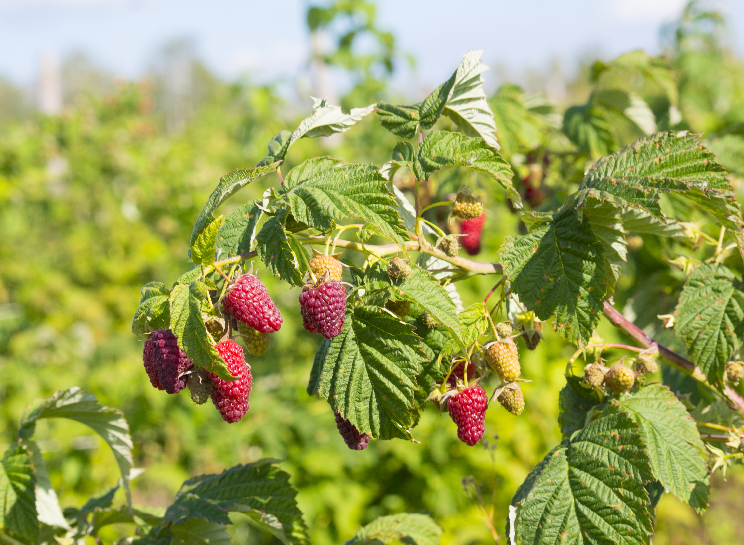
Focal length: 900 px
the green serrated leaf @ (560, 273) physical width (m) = 0.043
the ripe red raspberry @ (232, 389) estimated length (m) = 0.029
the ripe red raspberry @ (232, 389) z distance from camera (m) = 0.307
